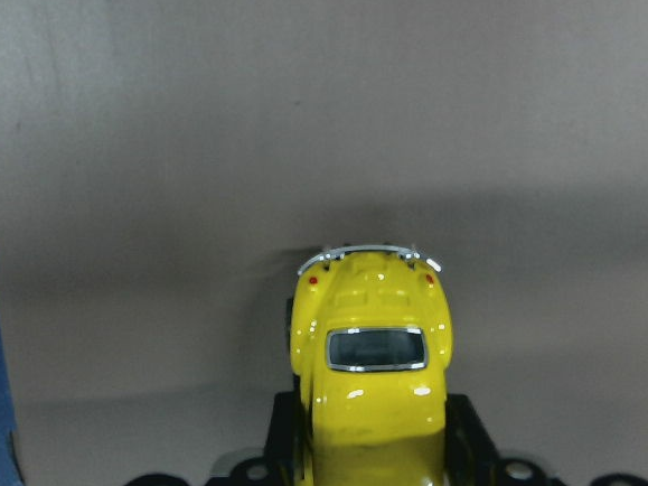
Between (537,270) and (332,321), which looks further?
(537,270)

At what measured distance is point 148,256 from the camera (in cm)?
16.4

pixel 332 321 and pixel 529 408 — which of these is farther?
pixel 529 408

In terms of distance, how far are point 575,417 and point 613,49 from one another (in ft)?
0.404

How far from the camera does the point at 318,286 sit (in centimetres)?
14.2

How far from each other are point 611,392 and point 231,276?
13.8cm

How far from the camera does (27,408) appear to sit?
0.571 ft

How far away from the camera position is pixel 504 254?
168 mm

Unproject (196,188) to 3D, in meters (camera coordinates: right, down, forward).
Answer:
(-0.039, -0.017, 0.160)

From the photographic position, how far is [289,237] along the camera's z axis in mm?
164

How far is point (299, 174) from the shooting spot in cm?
16.0

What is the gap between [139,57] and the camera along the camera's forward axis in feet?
0.495

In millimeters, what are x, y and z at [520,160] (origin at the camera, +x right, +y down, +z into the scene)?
(62, -26, 162)

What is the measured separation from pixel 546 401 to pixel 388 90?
120 millimetres

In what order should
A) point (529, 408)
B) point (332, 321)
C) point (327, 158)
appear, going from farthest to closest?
point (529, 408)
point (327, 158)
point (332, 321)

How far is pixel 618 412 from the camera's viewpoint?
0.183 meters

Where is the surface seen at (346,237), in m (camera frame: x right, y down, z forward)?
(0.007, -0.002, 0.165)

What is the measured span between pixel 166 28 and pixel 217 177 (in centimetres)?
4.5

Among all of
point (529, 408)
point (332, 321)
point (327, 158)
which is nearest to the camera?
point (332, 321)

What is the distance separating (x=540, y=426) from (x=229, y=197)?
0.133m

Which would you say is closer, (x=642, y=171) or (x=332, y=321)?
(x=332, y=321)

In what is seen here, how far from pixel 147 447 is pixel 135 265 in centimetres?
6.4

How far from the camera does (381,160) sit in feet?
0.525
